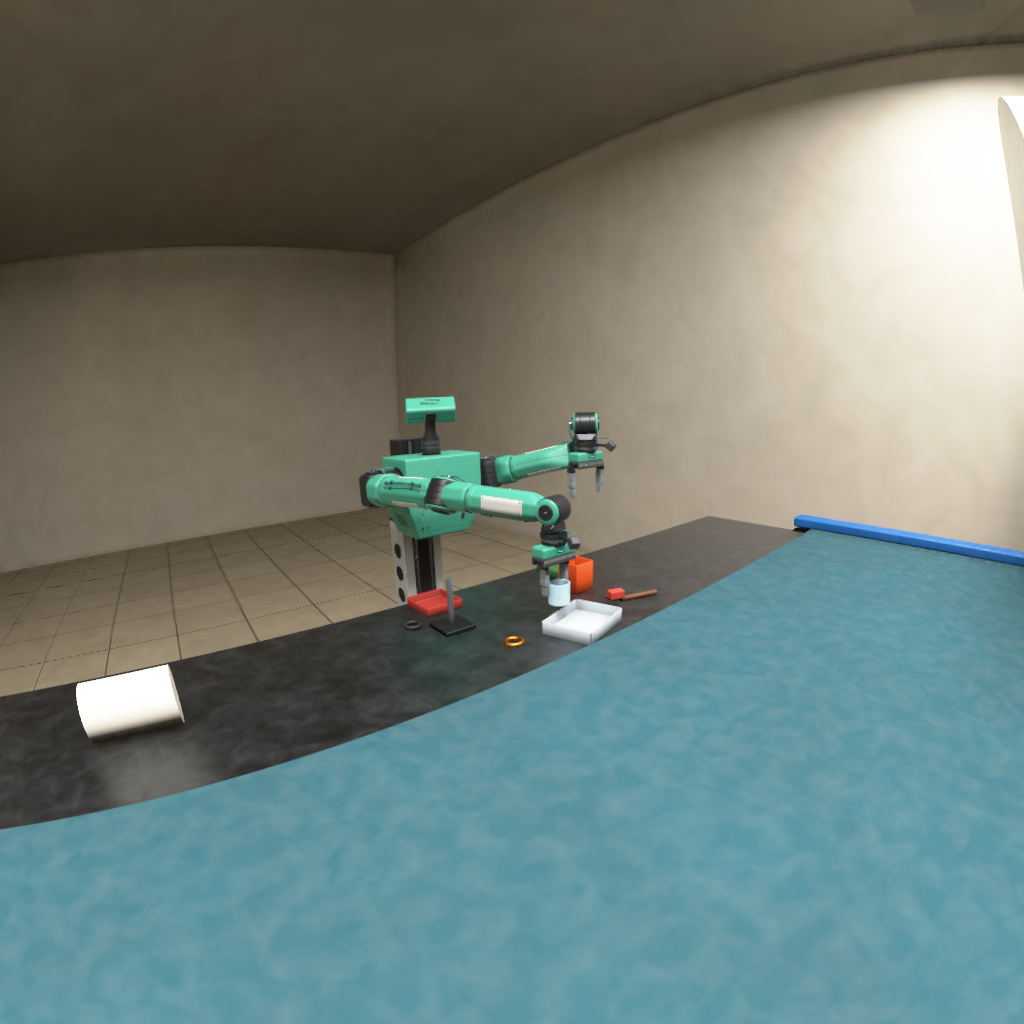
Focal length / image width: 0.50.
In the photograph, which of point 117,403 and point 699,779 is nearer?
point 699,779

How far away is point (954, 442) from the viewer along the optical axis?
7.490 ft

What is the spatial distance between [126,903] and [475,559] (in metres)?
4.513

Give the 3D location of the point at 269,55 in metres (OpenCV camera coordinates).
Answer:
(-1.616, -3.042, 2.168)

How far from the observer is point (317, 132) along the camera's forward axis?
3.355 meters

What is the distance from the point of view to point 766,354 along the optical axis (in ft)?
10.623

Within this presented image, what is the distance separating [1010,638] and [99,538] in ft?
26.004

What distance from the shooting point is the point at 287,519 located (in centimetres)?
688.4

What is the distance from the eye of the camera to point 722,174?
3126 millimetres

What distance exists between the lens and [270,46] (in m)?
2.076

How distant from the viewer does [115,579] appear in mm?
4233

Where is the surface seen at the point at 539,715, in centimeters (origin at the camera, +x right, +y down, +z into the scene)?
(4.7, 34.7, 82.6)

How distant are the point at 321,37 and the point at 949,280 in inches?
165.99

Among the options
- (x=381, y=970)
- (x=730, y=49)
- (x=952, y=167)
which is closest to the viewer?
(x=381, y=970)

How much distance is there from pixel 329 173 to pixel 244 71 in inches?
77.58

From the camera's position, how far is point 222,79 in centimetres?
227.4

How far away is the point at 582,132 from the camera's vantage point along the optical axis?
372.3 centimetres

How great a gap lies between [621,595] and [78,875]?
4.520ft

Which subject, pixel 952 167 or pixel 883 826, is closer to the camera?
pixel 883 826

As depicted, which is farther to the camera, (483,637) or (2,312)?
(2,312)

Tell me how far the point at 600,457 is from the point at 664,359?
9.143ft

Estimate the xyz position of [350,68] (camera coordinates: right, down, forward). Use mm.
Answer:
(-1140, -3131, 2531)

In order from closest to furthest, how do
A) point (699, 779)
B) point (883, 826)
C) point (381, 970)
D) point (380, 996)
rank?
point (380, 996)
point (381, 970)
point (883, 826)
point (699, 779)
